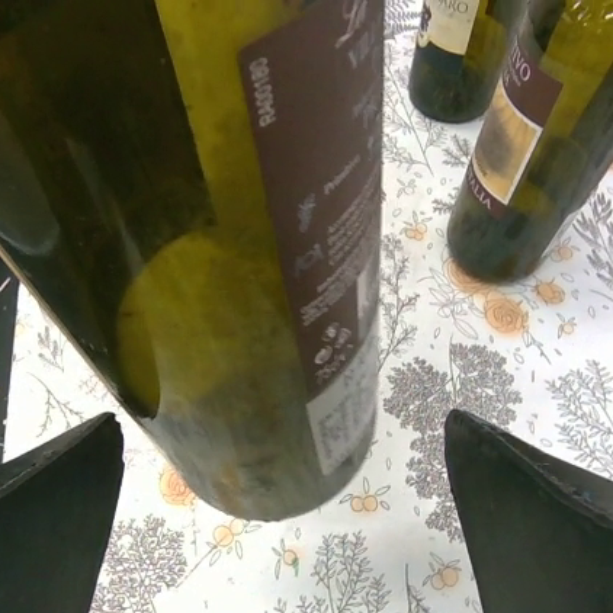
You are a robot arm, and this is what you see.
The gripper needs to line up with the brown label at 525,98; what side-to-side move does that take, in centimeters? Roughly 12.0 centimeters to the right.
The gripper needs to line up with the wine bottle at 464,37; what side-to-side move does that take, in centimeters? Roughly 13.0 centimeters to the right.
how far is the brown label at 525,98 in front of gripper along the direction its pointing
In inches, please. 7.7 inches.
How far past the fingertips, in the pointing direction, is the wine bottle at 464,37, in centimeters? Still 35.3 centimeters.
